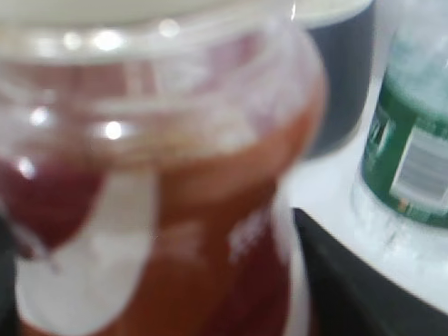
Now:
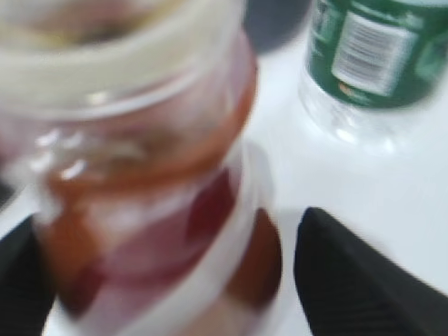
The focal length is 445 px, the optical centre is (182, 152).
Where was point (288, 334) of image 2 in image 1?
out of view
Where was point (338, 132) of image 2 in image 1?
[396, 247]
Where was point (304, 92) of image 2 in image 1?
[358, 200]
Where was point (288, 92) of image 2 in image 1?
[339, 198]
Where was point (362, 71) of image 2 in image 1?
[424, 187]
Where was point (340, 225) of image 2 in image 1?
on the gripper
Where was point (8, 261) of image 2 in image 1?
on the gripper
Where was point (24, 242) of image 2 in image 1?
on the gripper
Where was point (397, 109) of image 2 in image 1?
out of view
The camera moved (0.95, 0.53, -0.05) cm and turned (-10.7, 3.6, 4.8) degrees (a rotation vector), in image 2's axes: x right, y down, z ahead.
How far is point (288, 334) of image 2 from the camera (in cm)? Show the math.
In image 1: out of view, so can't triangulate
Depth by eye ≈ 15.3 cm
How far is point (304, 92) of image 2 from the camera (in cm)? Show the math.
In image 1: (358, 200)
Lens distortion: small
With the camera's turn undone = (358, 200) rotated by (10.7, -3.6, -4.8) degrees = (326, 103)
Shift in x = 326 - 304 = 22 px
Pixels from centre = 326 - 182 = 144 px
Depth = (focal length × move right - pixels from centre × move ahead) / shift = (445 × 0.95 - 144 × (-0.05)) / 22 = (422.75 - (-7.2)) / 22 = 429.95 / 22 = 19.5 cm
